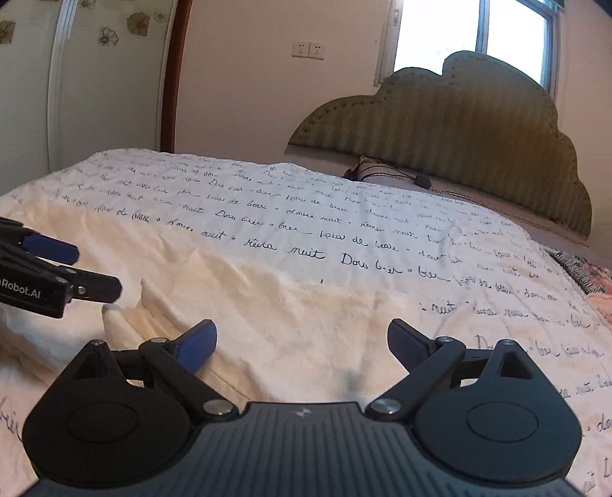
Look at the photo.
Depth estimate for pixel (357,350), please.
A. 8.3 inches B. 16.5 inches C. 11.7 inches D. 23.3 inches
A. 8.3 inches
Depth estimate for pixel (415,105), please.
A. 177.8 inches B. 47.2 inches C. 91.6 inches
B. 47.2 inches
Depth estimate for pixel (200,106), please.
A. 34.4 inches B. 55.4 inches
B. 55.4 inches
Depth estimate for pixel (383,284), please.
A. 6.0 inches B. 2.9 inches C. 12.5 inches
C. 12.5 inches
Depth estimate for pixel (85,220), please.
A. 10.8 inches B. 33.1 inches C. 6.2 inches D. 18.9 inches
A. 10.8 inches
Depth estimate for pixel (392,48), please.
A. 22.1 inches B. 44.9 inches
B. 44.9 inches
